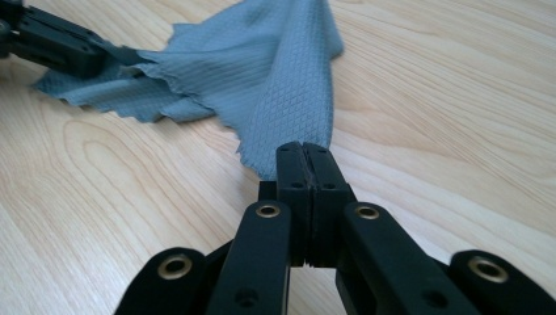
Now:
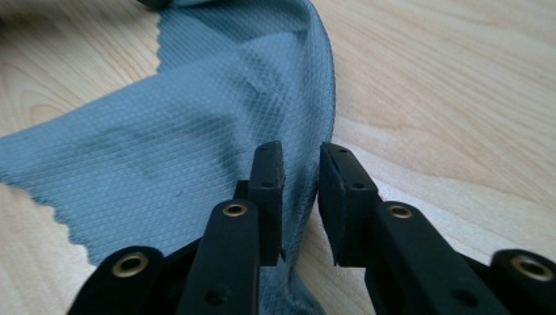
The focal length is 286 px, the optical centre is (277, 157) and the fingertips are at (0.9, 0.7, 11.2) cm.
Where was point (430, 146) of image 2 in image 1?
[386, 123]
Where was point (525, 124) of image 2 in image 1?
[459, 106]
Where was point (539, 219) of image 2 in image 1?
[470, 174]
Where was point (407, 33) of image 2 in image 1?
[366, 40]
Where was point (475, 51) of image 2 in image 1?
[420, 54]
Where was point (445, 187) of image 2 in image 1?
[398, 153]
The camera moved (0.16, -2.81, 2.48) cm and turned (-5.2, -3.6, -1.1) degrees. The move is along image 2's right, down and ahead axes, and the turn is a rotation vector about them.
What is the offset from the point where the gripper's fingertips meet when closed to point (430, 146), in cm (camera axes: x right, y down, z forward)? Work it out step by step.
Same point in image 1: (386, 123)
Lens distortion: small
Without the rotation = (386, 123) rotated by (5.2, 3.6, 1.1) degrees = (410, 97)
Parallax in y = 97 - 146 = -49 px
Pixels from centre = 97 - 157 = -60 px
Depth = (focal length × move down - pixels from centre × move ahead) / parallax = (286 × (-2.81) - (-60) × 2.48) / (-49) = (-803.66 - (-148.8)) / (-49) = -654.86 / (-49) = 13.4 cm
Right of the camera = (x - centre x) × depth / focal length = (430 - 277) × 13.4 / 286 = 7.2 cm
Down from the camera = (y - centre y) × depth / focal length = (146 - 157) × 13.4 / 286 = -0.5 cm
From the fingertips = (right, down, depth) - fingertips = (7.2, -0.5, 13.4) - (0.9, 0.7, 11.2) = (6.3, -1.2, 2.2) cm
Would the fingertips close on that exact spot? no
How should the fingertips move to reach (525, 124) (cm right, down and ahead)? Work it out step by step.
Same point in image 1: (459, 106)
Lens distortion: small
Without the rotation = (459, 106) rotated by (5.2, 3.6, 1.1) degrees = (491, 80)
Parallax in y = 80 - 124 = -44 px
Pixels from centre = 80 - 157 = -77 px
Depth = (focal length × move down - pixels from centre × move ahead) / parallax = (286 × (-2.81) - (-77) × 2.48) / (-44) = (-803.66 - (-190.96)) / (-44) = -612.7 / (-44) = 13.9 cm
Right of the camera = (x - centre x) × depth / focal length = (525 - 277) × 13.9 / 286 = 12.1 cm
Down from the camera = (y - centre y) × depth / focal length = (124 - 157) × 13.9 / 286 = -1.6 cm
From the fingertips = (right, down, depth) - fingertips = (12.1, -1.6, 13.9) - (0.9, 0.7, 11.2) = (11.2, -2.3, 2.7) cm
Would the fingertips close on that exact spot? no
